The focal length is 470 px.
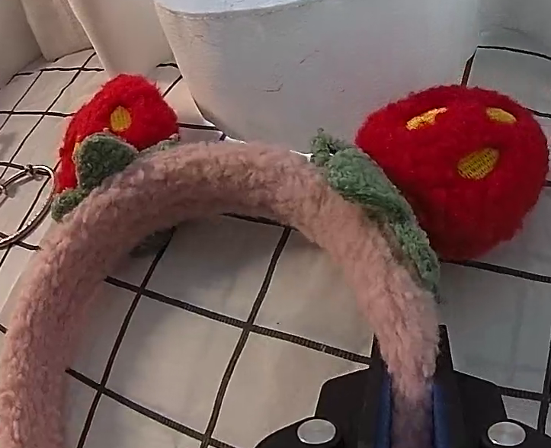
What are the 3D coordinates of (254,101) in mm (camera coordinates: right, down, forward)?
(-9, -44, 169)

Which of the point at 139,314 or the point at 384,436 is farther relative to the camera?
the point at 139,314

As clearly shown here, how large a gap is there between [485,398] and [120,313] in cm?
12.7

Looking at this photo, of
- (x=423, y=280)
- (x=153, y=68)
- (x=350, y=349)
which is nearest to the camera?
(x=423, y=280)

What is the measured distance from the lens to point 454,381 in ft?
0.294

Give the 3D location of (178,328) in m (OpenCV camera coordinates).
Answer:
(-0.034, 0.034, 0.154)

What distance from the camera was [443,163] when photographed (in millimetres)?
114

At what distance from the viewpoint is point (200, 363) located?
0.473ft

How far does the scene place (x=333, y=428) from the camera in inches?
3.08

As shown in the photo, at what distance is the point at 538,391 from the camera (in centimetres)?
10.8

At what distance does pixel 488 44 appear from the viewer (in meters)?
0.198

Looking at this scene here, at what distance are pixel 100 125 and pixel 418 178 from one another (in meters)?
0.114

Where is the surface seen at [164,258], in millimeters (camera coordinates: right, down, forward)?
(-42, 12, 171)

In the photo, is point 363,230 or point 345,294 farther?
point 345,294

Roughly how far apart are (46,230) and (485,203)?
0.615 feet

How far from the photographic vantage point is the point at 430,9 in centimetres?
15.2

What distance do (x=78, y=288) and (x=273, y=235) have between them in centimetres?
7.8

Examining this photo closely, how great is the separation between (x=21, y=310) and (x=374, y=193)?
0.448 feet

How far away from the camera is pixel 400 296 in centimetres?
10.7

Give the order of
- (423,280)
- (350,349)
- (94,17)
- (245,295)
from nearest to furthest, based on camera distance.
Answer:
(423,280) < (350,349) < (245,295) < (94,17)

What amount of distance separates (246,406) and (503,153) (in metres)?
0.102

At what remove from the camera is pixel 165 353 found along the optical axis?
0.150 meters

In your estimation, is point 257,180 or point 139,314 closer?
point 257,180
